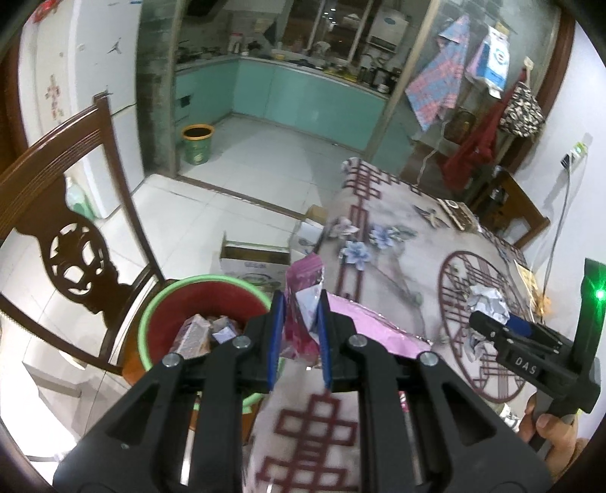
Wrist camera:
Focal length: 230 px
What is the depth value of pixel (233, 292)? In metres, please.
0.42 m.

Can you tell how far pixel (182, 240) is from the camera? In metres, please.
1.20 m.

Check: pixel (335, 130) nearer than 1.3 m to camera?
No.

